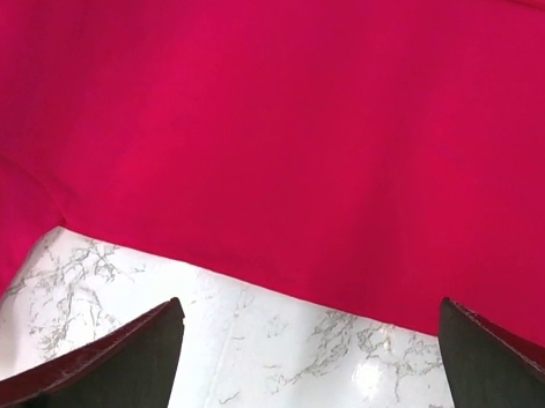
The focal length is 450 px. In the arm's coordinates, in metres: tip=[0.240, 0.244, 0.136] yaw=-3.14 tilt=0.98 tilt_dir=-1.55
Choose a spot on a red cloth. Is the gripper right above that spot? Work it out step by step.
Red cloth: at (369, 143)
Spot straight below the gripper: (314, 306)
Gap right in the picture ≈ 0.033 m
Gap up in the picture ≈ 0.099 m
Picture right, in the arm's axes = (cos(yaw), sin(yaw)) = (cos(-3.14), sin(-3.14)) = (-1.000, -0.002)
Picture up, in the arm's axes = (-sin(yaw), cos(yaw)) = (0.002, -1.000)
Move = gap right * picture right + gap up * picture up = 0.033 * (-1.000, -0.002) + 0.099 * (0.002, -1.000) = (-0.033, -0.099) m
Target = tip + move = (0.240, 0.244) + (-0.033, -0.099) = (0.207, 0.145) m
Length of the move = sqrt((-0.033)^2 + (-0.099)^2) = 0.104 m
Lined up (within 0.02 m)? 0.104 >= 0.02, so no
